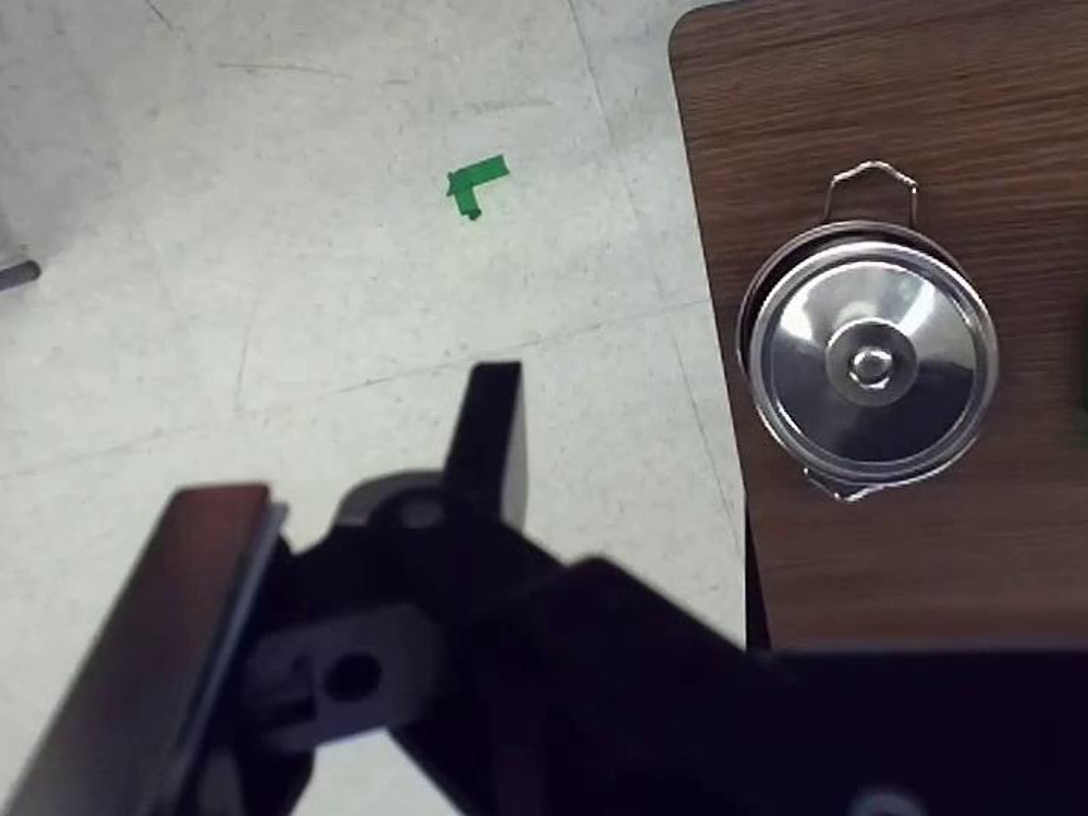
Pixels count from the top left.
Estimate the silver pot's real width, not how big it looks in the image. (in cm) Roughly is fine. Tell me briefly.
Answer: The true width of the silver pot is 10 cm.
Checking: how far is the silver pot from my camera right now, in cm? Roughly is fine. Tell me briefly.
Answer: Relative to the camera, the silver pot sits at a depth of 45 cm.
